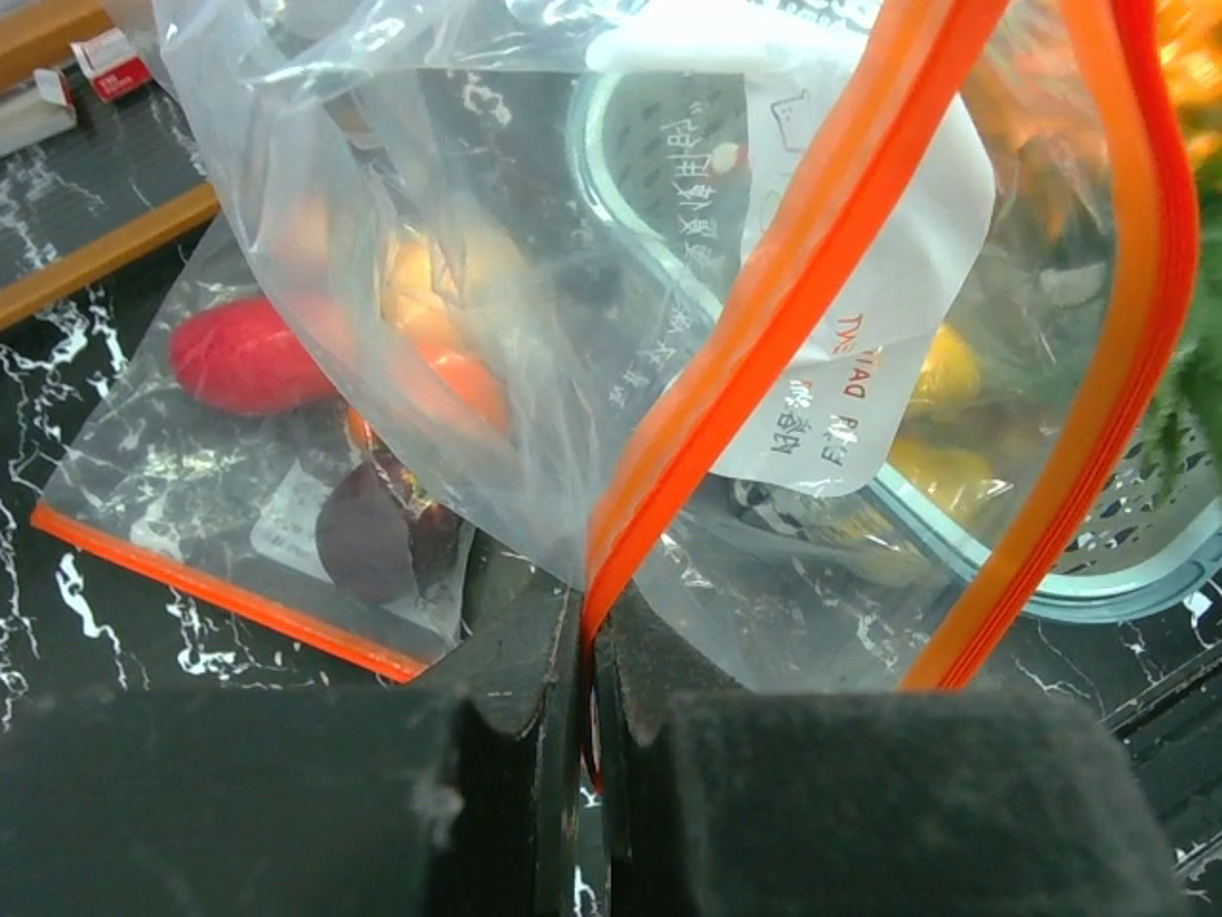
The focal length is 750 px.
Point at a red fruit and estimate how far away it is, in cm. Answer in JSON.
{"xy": [239, 358], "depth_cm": 39.5}
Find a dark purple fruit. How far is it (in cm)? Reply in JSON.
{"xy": [363, 535], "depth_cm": 35.8}
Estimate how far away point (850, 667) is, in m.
0.408
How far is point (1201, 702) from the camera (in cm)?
40.0
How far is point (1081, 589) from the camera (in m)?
0.246
